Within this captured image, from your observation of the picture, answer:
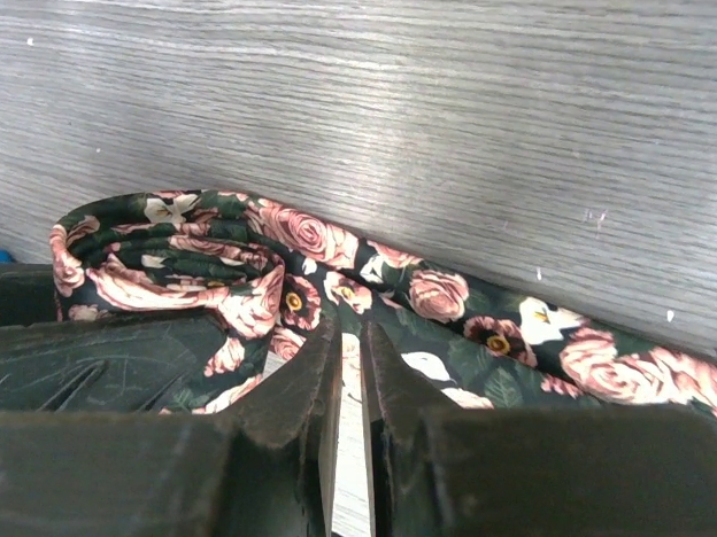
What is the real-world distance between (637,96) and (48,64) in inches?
7.99

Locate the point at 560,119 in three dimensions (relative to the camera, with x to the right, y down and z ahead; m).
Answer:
(0.049, -0.036, 0.121)

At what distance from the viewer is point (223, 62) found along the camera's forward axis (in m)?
0.156

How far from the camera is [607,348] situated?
135 mm

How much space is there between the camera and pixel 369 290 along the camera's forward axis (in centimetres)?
16.3

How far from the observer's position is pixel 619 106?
0.114m

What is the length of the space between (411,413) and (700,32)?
0.098 m

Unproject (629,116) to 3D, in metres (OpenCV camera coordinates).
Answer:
(0.063, -0.035, 0.114)

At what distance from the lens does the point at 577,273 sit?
136mm

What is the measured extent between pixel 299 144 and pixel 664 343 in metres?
0.121

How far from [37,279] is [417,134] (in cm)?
13.1

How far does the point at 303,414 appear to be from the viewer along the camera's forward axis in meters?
0.080

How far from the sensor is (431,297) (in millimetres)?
154

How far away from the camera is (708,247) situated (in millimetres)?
119

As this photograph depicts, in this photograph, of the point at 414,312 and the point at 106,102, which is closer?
the point at 414,312

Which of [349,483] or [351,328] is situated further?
[349,483]

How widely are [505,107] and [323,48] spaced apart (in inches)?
2.10

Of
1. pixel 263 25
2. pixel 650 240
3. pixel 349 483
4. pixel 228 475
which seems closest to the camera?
pixel 228 475

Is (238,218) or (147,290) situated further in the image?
(238,218)

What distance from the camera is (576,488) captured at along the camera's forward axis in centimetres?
3.1

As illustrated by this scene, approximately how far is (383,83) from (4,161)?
7.81 inches

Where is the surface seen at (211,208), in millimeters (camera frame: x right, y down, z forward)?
(-50, -21, 171)

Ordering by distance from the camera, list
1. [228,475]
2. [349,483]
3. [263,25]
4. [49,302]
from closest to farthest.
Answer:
[228,475] → [263,25] → [49,302] → [349,483]
